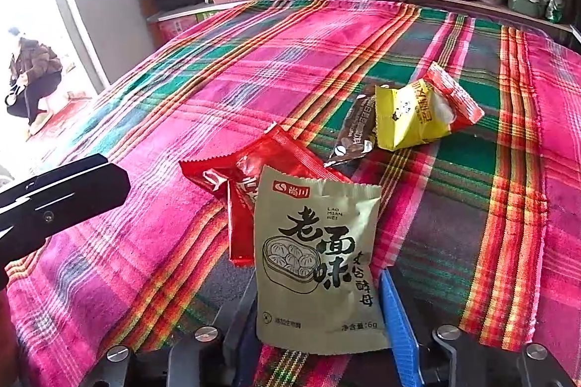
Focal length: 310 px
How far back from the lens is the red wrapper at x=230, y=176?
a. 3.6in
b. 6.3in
b
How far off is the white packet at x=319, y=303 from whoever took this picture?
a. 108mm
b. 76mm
a
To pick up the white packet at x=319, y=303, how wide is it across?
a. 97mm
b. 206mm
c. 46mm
c
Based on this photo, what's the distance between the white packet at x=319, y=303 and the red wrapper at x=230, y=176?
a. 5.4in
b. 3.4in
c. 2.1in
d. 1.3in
b
